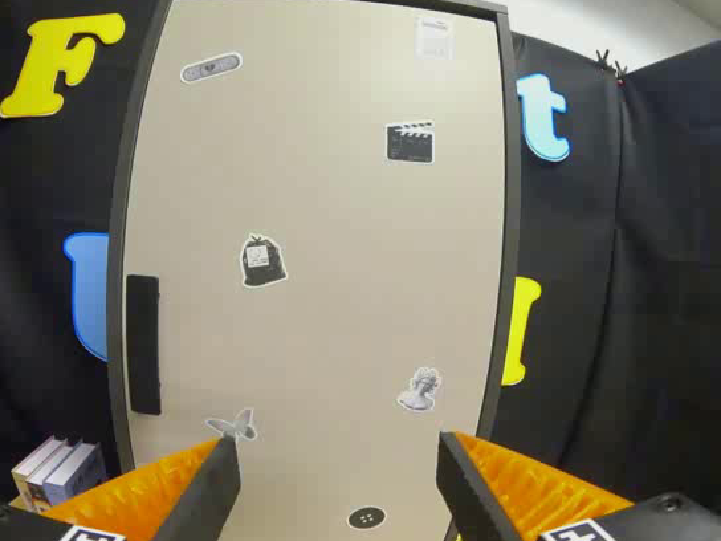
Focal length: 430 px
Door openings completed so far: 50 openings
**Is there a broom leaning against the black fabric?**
No, there is no broom.

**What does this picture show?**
A gripper with orange-lined fingers faces a beige, dark-framed panel decorated with stickers, with colorful letters on the black fabric around it.

**Not the pixel distance, the real one: how far is the point at <316, 292> from the black vertical handle at <142, 344>? Tell me briefly.**
That's roughly 17.5 centimeters.

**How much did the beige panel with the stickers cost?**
The photo can't tell us its price.

**The point at <316, 292>: less than 50 centimeters from camera?**
Yes

**Need depth of the spot at <420, 167> from the camera. Tell me briefly.**
The spot at <420, 167> sits about 38.4 centimeters away.

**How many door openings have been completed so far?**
50 openings

